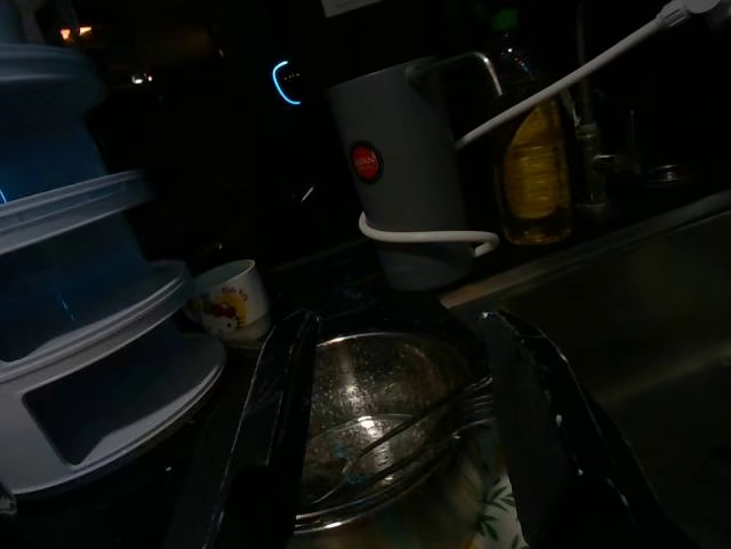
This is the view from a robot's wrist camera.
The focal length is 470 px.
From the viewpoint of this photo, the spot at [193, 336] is five hundred twenty-six millimetres away.
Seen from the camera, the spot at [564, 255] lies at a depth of five hundred thirty-five millimetres.
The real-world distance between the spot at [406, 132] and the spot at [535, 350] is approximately three hundred ninety-nine millimetres.
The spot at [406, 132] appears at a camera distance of four hundred fifty-two millimetres.
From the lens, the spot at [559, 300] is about five hundred twenty-three millimetres away.
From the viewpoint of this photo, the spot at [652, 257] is five hundred thirty-nine millimetres away.
